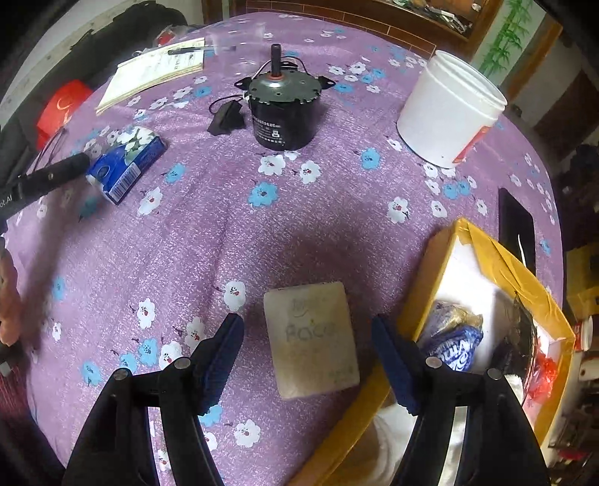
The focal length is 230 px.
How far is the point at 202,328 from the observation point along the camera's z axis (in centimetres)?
13.2

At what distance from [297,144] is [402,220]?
4.17 inches

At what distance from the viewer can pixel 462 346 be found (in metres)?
0.11

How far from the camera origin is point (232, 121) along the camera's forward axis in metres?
0.17

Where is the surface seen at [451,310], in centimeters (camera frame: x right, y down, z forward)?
(9.4, 3.4, 12.5)

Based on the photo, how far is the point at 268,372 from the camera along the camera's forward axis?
0.428 ft

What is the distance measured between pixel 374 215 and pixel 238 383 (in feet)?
0.50

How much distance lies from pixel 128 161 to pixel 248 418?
21.7 centimetres

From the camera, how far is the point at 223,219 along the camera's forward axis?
15.7 centimetres

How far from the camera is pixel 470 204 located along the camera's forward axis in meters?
0.19

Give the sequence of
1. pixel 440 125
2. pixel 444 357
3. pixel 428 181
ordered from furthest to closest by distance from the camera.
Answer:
pixel 428 181 → pixel 440 125 → pixel 444 357

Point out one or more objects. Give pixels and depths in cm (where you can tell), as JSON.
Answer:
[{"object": "yellow cardboard box", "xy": [483, 262], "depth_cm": 13.7}, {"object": "white plastic tub", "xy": [449, 108], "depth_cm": 13.6}, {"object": "pale flat tissue packet", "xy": [311, 338], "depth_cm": 12.1}, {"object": "black motor", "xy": [283, 110], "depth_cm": 14.1}, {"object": "black phone", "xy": [517, 228]}]

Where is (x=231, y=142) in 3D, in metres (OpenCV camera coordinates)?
(-0.065, -0.101, 0.178)

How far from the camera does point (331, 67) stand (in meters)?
0.24

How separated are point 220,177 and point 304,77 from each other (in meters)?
0.11

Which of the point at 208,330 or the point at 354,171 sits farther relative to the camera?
the point at 354,171

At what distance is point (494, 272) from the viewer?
0.451ft

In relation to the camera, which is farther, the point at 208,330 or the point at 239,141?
the point at 239,141
